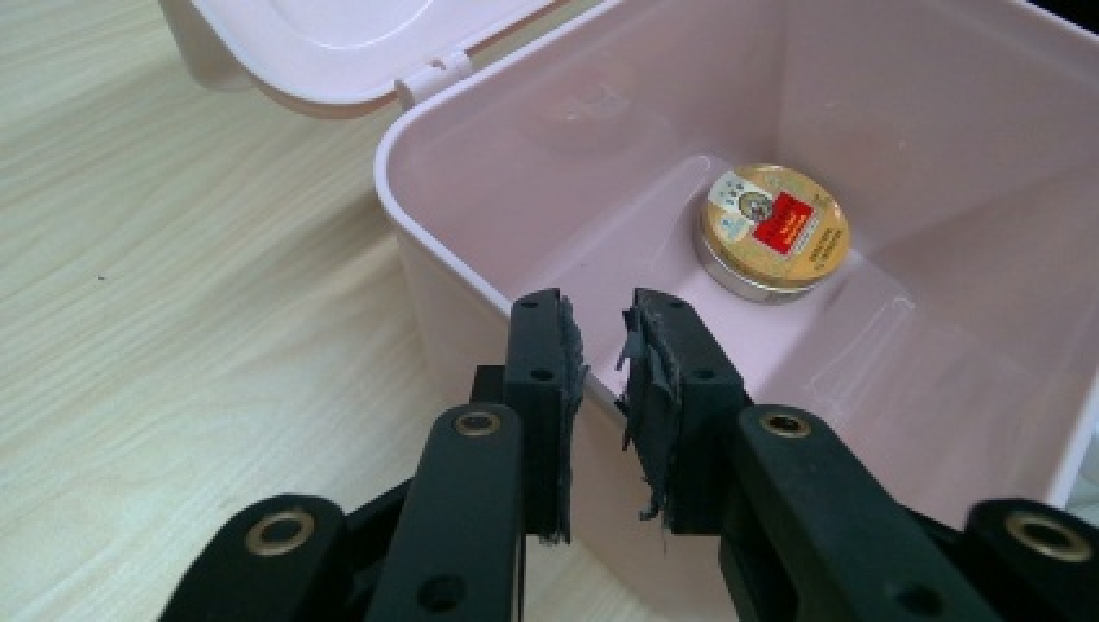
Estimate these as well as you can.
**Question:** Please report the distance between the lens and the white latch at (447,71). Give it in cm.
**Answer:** Looks like 14.6 centimetres.

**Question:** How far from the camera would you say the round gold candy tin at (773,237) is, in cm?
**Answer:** It's about 26.2 centimetres away.

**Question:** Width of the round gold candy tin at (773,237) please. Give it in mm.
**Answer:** Approximately 66 millimetres.

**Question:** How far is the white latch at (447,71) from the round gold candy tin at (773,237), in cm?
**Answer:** The distance is about 17.7 centimetres.

